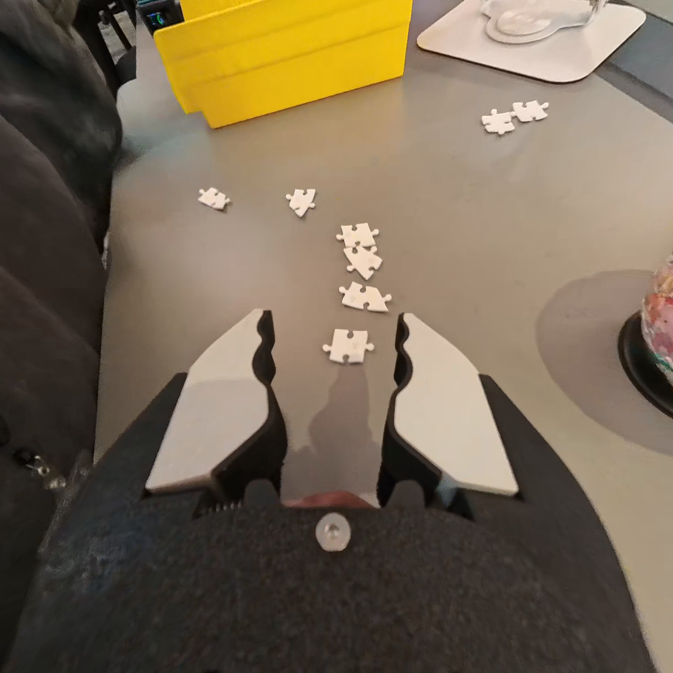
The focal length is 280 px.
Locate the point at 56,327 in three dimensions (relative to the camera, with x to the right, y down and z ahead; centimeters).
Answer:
(-22.2, -0.7, 22.3)

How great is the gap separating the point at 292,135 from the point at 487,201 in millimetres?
249

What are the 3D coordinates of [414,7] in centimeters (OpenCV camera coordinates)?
(12.1, -50.8, 43.6)

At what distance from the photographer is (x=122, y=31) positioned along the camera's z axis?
5.103 feet

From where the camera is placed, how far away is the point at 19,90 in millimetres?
266

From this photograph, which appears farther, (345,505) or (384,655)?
(345,505)

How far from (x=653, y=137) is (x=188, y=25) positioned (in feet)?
1.529

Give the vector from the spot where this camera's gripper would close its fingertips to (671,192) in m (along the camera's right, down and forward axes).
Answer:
(0.281, -0.111, 0.094)

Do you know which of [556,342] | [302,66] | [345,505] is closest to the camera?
[345,505]

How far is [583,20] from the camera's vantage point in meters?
0.339

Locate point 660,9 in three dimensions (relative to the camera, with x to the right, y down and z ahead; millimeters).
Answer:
(387, -390, 337)

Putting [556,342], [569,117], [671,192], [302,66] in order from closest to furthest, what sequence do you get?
[556,342] → [671,192] → [569,117] → [302,66]

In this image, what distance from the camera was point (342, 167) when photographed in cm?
31.5

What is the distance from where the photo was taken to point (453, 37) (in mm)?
378

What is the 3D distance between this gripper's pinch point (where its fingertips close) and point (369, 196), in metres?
0.202

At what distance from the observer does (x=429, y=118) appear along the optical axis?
325mm

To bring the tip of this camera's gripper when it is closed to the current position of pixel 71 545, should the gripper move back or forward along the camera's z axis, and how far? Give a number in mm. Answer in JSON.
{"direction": "back", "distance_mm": 93}

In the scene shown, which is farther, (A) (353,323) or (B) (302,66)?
(B) (302,66)

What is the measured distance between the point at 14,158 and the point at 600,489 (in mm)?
469

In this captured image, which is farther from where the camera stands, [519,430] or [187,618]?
[519,430]

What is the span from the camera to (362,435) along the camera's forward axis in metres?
0.198

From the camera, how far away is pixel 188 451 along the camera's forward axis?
0.215 feet

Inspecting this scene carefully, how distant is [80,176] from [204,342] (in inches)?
10.60

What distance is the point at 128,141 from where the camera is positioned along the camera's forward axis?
1.345 feet

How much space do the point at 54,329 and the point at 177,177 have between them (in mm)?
238

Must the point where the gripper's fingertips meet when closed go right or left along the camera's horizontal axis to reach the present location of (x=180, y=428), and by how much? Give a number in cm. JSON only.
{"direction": "left", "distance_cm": 3.9}
